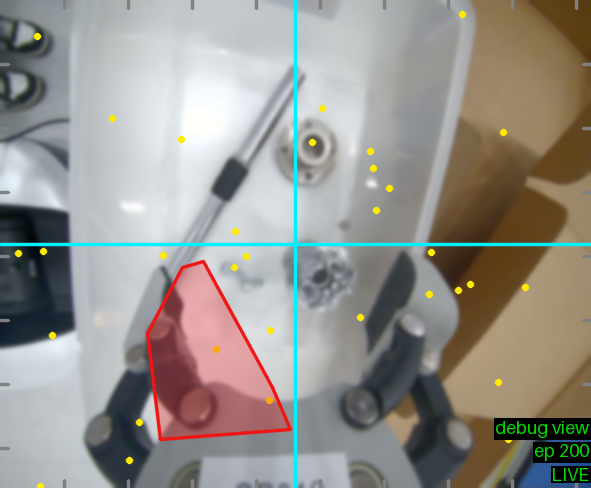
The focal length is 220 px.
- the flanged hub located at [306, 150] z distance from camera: 19.5 cm
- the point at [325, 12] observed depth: 19.0 cm
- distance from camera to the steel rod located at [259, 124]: 19.4 cm
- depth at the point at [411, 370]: 6.5 cm
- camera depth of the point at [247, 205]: 21.4 cm
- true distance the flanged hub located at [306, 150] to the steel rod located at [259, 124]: 4.8 cm
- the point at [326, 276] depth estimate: 17.4 cm
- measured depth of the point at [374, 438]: 5.1 cm
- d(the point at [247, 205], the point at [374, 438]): 19.1 cm
